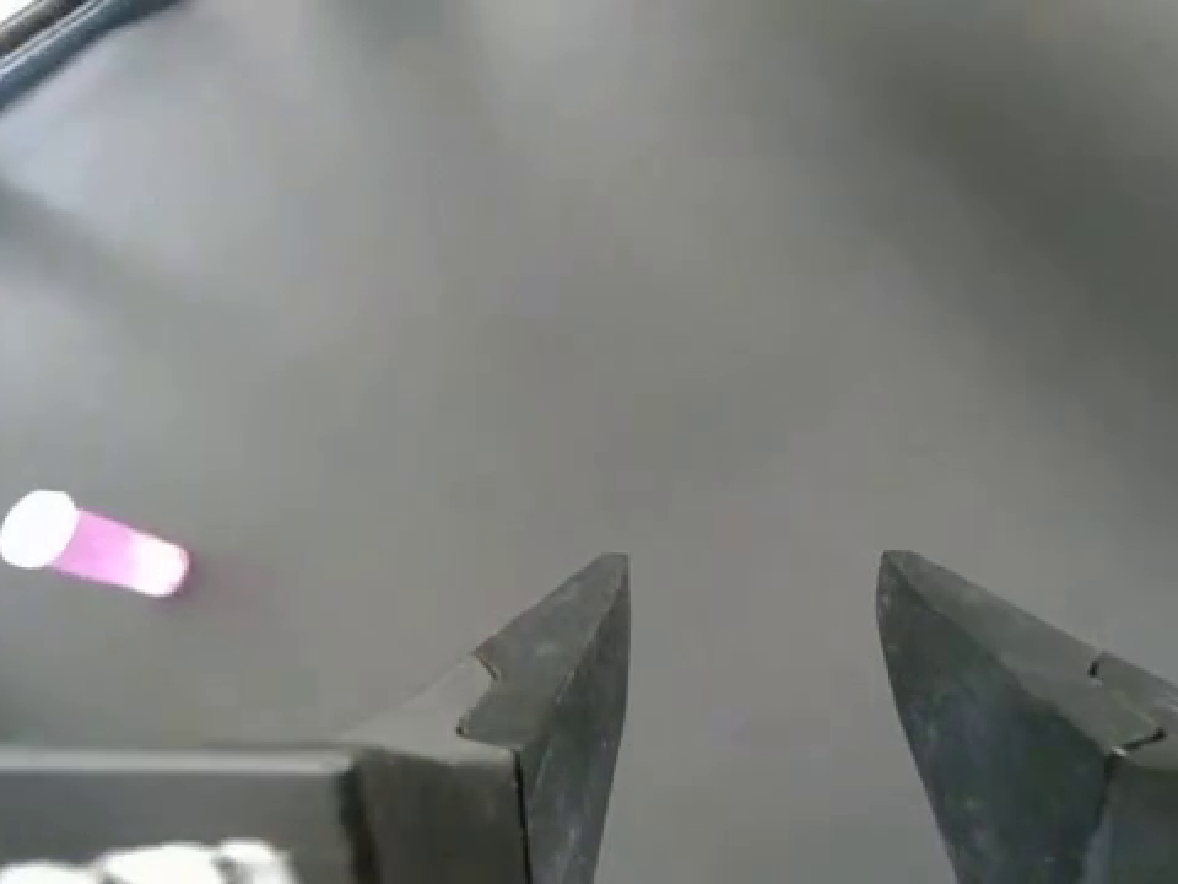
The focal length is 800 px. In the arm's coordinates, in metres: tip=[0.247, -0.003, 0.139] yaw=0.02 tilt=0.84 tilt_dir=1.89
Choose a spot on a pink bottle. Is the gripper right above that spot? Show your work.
Pink bottle: pixel (65, 538)
Going straight down, the gripper lands at: (868, 710)
Error right in the image ≈ -0.277 m
Error up in the image ≈ 0.062 m
Image right, in the arm's axes = (cos(yaw), sin(yaw)) = (cos(0.02), sin(0.02)) = (1.000, 0.020)
Image up, in the arm's axes = (-sin(yaw), cos(yaw)) = (-0.020, 1.000)
Move = error right * image right + error up * image up = -0.277 * (1.000, 0.020) + 0.062 * (-0.020, 1.000) = (-0.278, 0.056) m
Goal = tip + move = (0.247, -0.003) + (-0.278, 0.056) = (-0.031, 0.053) m
Distance to move = sqrt((-0.278)^2 + 0.056^2) = 0.284 m
Lined up (within 0.02 m)? 0.284 >= 0.02, so no
